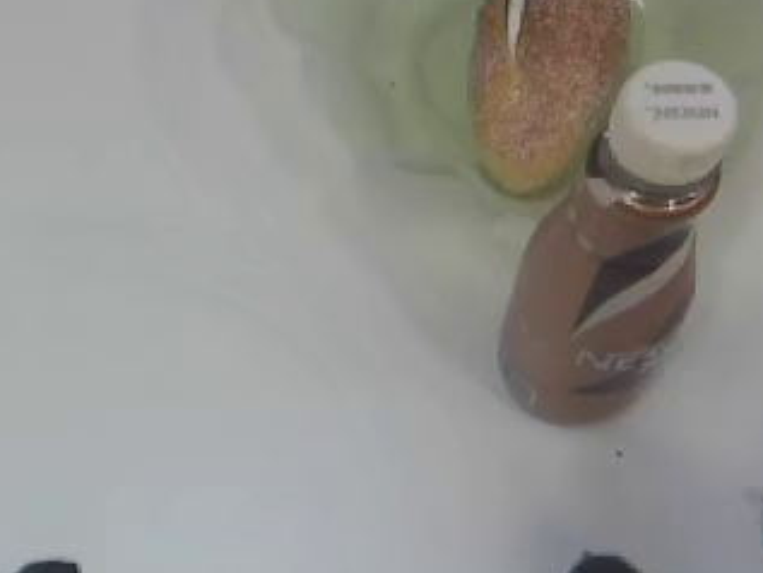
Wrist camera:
The true width of the bottle at (605, 275) is 49mm.
The z-distance from the camera to the bottle at (605, 275) is 362mm.
